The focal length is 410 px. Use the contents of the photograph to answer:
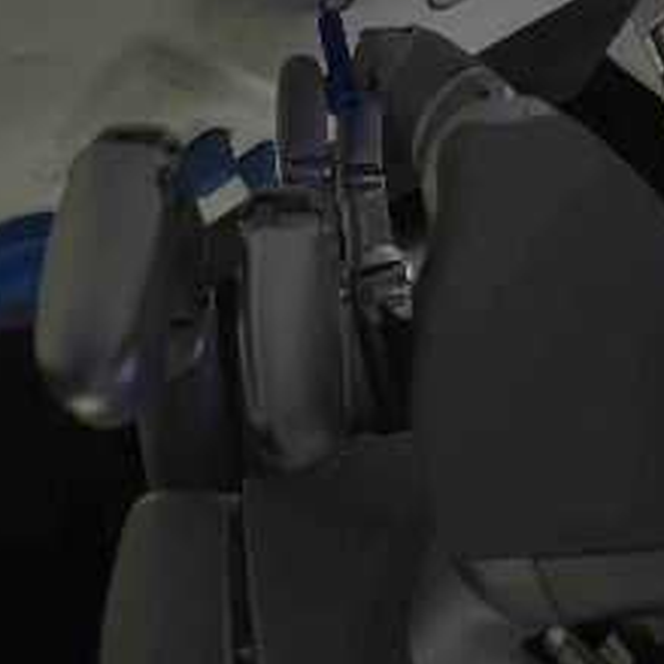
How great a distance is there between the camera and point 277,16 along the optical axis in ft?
0.37

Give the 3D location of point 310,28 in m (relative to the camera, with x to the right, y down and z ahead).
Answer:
(-0.011, -0.081, 0.124)

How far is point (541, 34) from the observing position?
227 millimetres

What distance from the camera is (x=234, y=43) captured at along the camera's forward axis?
11.8cm

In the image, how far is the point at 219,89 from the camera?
0.466ft

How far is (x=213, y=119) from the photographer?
0.16 metres

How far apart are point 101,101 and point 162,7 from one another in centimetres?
3.9

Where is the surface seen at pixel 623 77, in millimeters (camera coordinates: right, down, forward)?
(946, -642, 983)

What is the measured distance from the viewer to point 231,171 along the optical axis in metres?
0.17

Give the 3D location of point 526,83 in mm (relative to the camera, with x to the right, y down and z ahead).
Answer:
(183, -189, 328)

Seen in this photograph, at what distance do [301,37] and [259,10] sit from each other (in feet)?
0.08

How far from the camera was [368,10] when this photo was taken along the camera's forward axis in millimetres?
125

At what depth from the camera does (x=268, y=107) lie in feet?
0.57

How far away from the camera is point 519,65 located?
269 mm

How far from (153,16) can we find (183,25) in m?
0.01
